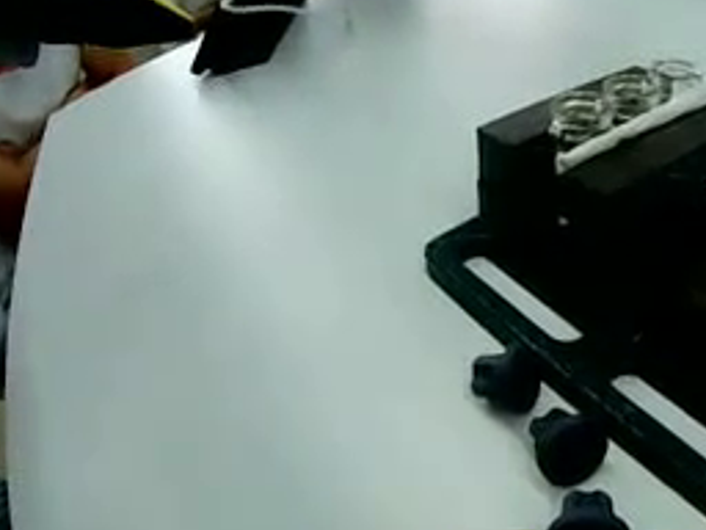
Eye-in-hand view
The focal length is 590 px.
> Which is at a greater distance from the camera, the surface at (384, 495) or the surface at (431, 329)?
the surface at (431, 329)
> Please tell me the depth of the surface at (445, 390) as seen from the camera. Report lengths in cm. A rough figure will do.
16 cm
> how far the surface at (274, 274) from the surface at (445, 390)
Report lengths in cm. A rough figure will do.
9 cm
> Say how much deeper the surface at (514, 86) sits than the surface at (561, 197). Report lengths in cm. A rough figure will do.
15 cm
> Between the surface at (274, 274) and the surface at (169, 224), which is further from where the shot was taken?
the surface at (169, 224)
> How far apart, point to point, are the surface at (431, 329) and the surface at (561, 197)? Report lengths in cm. A rough figure will do.
6 cm
